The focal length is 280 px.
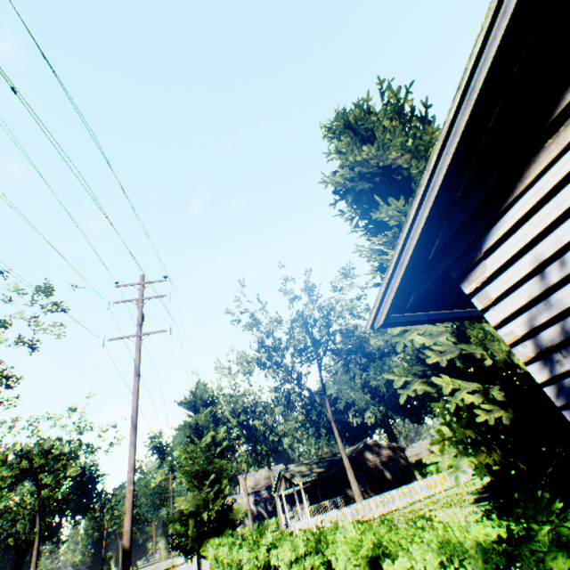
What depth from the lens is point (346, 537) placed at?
167 inches

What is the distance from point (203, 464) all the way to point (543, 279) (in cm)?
3039

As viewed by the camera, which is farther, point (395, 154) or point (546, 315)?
point (395, 154)

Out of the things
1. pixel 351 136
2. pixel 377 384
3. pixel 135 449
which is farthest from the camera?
pixel 377 384

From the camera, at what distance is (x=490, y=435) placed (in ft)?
25.1

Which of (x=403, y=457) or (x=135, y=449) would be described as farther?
(x=403, y=457)

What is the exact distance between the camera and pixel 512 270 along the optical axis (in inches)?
124

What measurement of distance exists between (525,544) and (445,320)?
364 centimetres

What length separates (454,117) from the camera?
316 centimetres

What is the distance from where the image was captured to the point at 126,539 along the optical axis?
7.16 metres

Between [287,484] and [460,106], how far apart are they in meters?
42.1

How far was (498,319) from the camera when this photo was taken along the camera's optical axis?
3305 mm

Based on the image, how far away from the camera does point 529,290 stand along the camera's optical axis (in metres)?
3.01

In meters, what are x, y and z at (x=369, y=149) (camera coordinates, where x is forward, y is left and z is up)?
(13.12, -3.88, 6.25)

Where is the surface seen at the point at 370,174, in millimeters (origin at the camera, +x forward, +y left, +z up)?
(12609, -3803, 4906)

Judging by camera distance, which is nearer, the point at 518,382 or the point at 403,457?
the point at 518,382

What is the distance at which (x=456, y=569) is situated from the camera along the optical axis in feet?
8.39

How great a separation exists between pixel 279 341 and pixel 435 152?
27.8 metres

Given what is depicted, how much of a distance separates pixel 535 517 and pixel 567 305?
1.99 meters

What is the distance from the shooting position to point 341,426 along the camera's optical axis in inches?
1897

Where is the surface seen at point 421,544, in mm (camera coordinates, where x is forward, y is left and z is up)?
(3172, -1522, -2889)

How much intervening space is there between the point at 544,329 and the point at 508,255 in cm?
84

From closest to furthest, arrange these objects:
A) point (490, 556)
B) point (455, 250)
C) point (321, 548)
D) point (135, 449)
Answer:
point (490, 556), point (455, 250), point (321, 548), point (135, 449)
